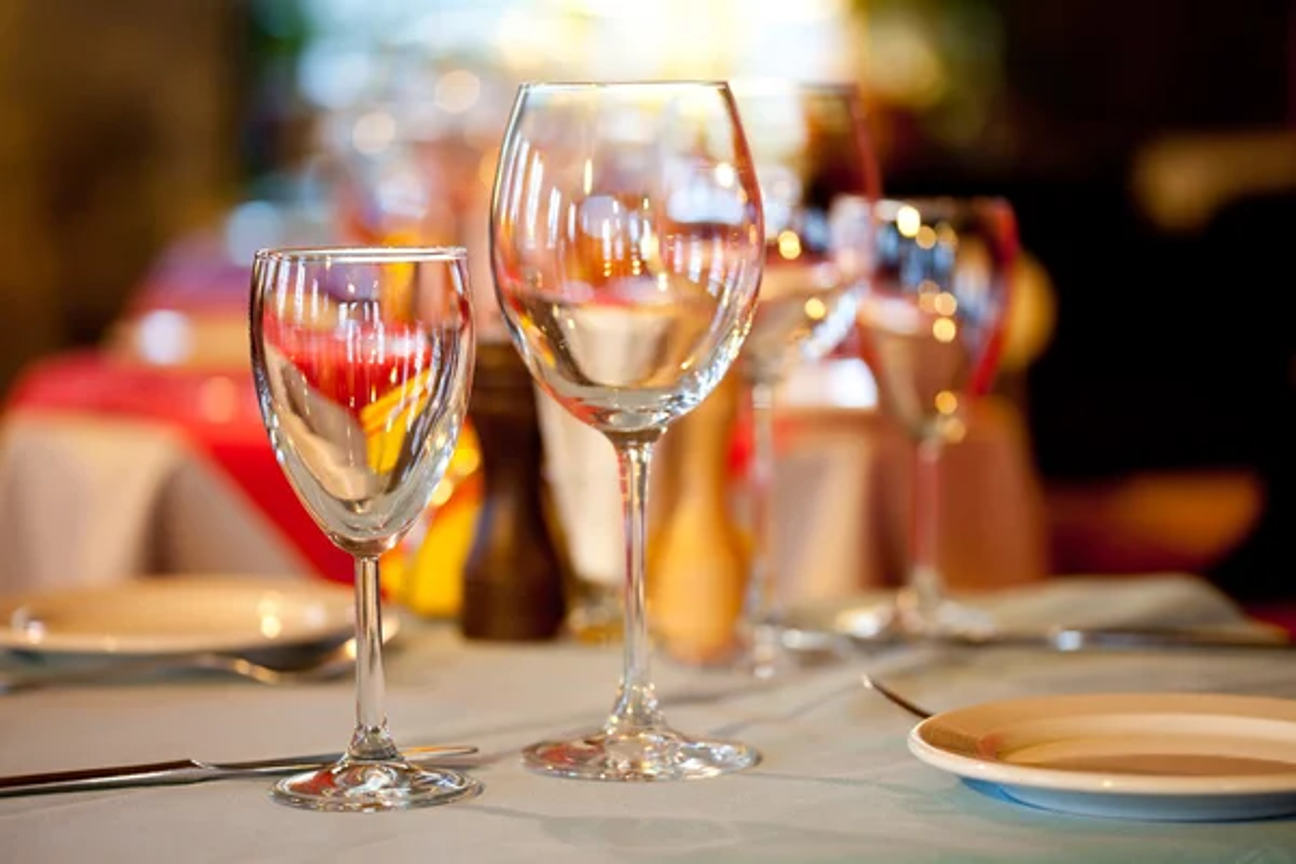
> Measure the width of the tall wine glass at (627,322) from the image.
Roughly 3.0 inches.
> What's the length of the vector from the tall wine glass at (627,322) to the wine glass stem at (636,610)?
That's roughly 3.6 inches.
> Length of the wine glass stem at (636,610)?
About 3.7 inches.
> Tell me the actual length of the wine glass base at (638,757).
It measures roughly 2.9 inches.
